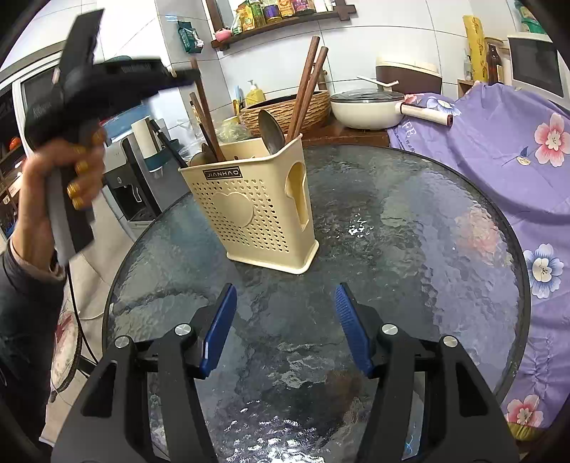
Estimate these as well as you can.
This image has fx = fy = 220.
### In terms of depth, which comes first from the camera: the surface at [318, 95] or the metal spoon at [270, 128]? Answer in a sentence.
Depth-wise, of the surface at [318, 95] and the metal spoon at [270, 128], the nearer is the metal spoon at [270, 128].

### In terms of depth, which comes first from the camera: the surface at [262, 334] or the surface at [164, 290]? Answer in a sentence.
Depth-wise, of the surface at [262, 334] and the surface at [164, 290], the nearer is the surface at [262, 334].

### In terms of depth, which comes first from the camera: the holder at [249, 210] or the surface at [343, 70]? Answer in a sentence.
Depth-wise, of the holder at [249, 210] and the surface at [343, 70], the nearer is the holder at [249, 210].

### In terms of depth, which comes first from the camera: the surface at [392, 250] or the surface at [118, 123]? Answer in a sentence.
Depth-wise, of the surface at [392, 250] and the surface at [118, 123], the nearer is the surface at [392, 250].

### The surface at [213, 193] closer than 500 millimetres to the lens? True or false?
true

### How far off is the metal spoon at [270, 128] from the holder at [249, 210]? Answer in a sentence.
From the holder at [249, 210] to the metal spoon at [270, 128] it is 90 millimetres.

